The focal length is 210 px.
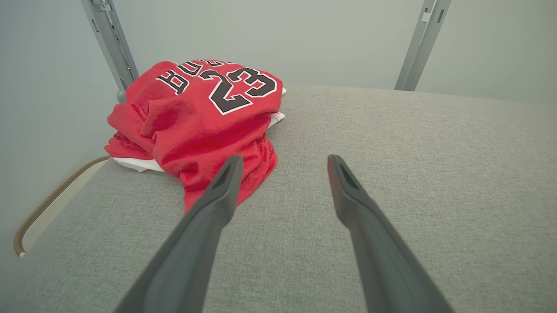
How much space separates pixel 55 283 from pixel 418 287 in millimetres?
279

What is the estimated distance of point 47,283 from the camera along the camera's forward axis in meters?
0.175

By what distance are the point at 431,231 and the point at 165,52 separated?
0.895m

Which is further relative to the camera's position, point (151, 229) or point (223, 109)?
point (223, 109)

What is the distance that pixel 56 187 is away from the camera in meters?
0.497

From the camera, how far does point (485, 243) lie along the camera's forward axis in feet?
0.630

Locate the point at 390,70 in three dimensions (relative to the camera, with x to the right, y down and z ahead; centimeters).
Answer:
(38.1, -27.1, 71.2)

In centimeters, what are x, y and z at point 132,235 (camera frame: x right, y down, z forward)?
(-14.3, 8.5, 20.4)

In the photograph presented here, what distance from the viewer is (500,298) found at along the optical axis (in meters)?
0.163

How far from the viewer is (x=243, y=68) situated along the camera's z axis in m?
0.313

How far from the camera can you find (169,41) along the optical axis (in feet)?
2.381

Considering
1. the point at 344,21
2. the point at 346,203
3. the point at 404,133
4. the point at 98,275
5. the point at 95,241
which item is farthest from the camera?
the point at 344,21

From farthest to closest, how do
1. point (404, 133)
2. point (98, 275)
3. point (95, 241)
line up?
1. point (404, 133)
2. point (95, 241)
3. point (98, 275)

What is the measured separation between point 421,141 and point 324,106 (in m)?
0.160

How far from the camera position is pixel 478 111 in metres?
0.380

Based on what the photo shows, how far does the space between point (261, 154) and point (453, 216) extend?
21.6 centimetres

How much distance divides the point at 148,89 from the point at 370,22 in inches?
25.52

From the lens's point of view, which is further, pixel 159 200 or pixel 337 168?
pixel 159 200

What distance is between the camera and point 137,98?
29.0cm

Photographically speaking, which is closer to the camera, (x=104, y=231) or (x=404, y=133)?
(x=104, y=231)

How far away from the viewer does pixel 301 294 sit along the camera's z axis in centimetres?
17.1

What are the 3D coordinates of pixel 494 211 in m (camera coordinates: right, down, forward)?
(0.231, 0.065, 0.214)

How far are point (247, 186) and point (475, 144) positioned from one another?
327 mm
